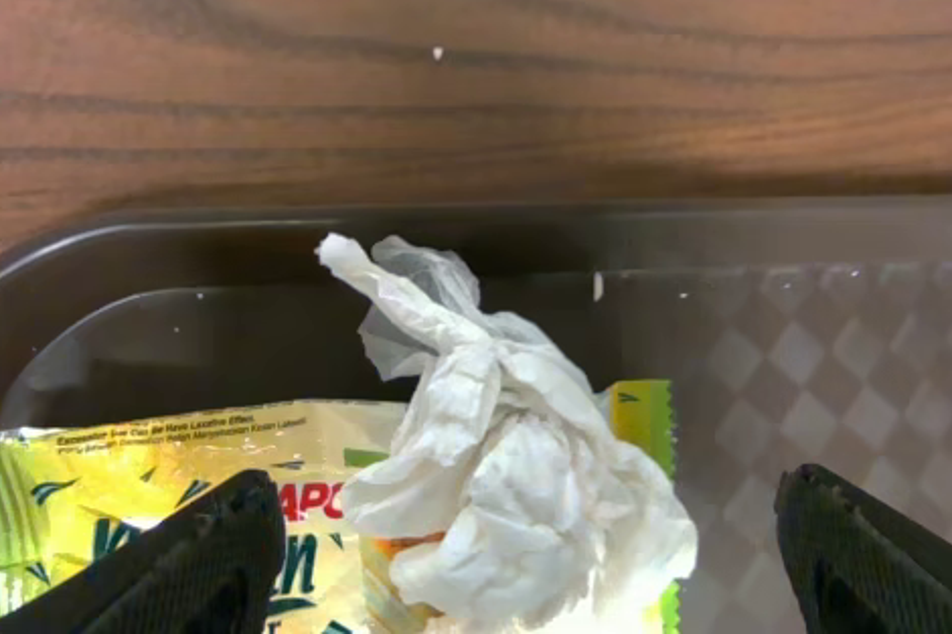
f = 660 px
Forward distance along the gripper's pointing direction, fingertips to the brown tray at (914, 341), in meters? 0.079m
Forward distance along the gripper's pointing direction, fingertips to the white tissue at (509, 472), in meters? 0.015m
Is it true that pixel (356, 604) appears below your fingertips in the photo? yes
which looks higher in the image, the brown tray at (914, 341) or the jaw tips the brown tray at (914, 341)
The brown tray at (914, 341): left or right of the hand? right
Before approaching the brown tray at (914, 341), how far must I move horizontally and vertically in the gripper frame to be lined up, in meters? right 0.105m, then down 0.022m
